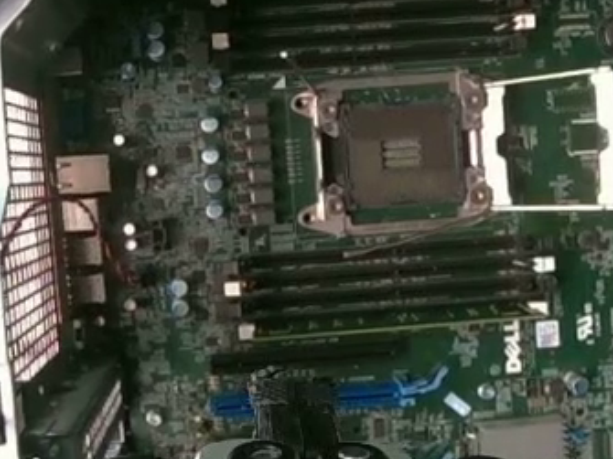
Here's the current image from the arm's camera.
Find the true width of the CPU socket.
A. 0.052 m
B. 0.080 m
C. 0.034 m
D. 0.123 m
B
